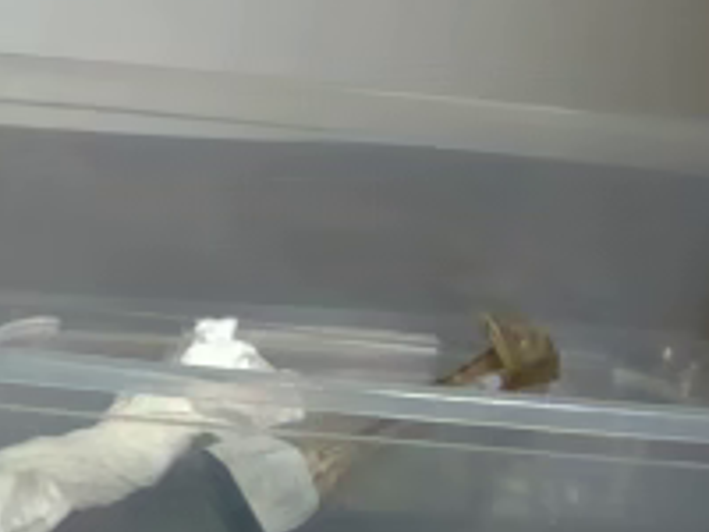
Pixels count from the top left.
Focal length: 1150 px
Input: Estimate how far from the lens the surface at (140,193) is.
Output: 0.43 m
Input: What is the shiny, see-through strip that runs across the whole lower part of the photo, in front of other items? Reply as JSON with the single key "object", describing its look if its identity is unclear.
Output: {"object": "a clear, transparent plastic-like edge or rim"}
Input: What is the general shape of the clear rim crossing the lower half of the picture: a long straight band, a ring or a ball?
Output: A long straight band
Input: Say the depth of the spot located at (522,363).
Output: 0.43 m
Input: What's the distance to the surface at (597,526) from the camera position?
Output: 0.30 m
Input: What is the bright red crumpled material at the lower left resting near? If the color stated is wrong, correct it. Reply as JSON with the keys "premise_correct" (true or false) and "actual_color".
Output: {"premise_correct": false, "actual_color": "white"}
